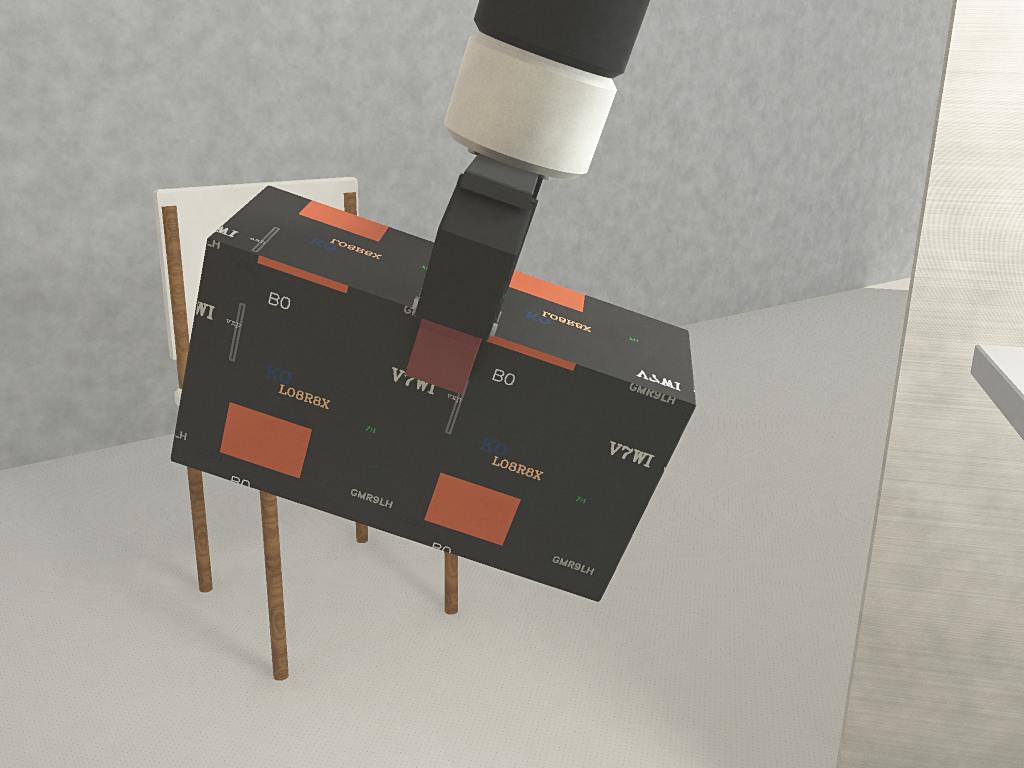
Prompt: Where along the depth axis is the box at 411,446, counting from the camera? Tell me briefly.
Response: Depth: 37 cm.

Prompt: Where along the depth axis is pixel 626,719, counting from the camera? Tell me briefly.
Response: It's roughly 169 cm from the lens.

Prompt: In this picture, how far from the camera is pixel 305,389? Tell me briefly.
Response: Estimated at 37 cm.

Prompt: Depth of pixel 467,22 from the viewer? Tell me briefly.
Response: I'd say 315 cm.

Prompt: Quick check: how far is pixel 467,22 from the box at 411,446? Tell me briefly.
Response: Roughly 303 cm in a straight line.

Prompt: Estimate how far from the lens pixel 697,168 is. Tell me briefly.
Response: Roughly 399 cm.

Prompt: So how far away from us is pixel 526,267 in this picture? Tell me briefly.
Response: About 357 cm.

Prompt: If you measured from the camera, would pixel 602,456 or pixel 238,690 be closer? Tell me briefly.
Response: Going with pixel 602,456.

